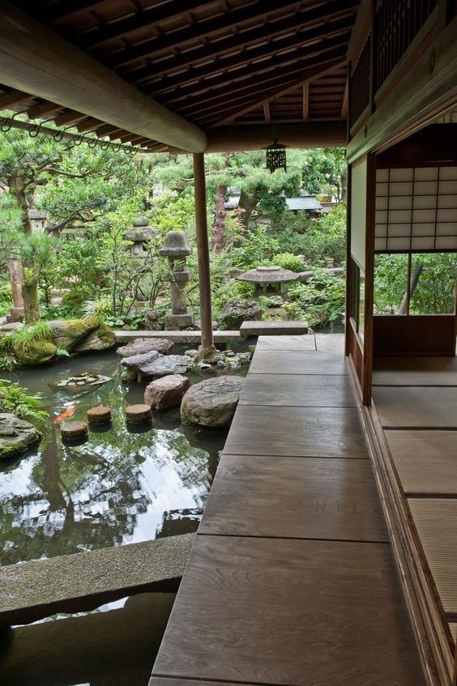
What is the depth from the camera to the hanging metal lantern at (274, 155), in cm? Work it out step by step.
Edge pixels: (273, 142), (273, 172)
True span across the line of sight ≈ 33.2 cm
Apparent span = 172 − 142 = 30 px
Focal length ≈ 540 px
Depth = focal length × true span / apparent span = 540 × 33.2 / 30 = 597.6 cm
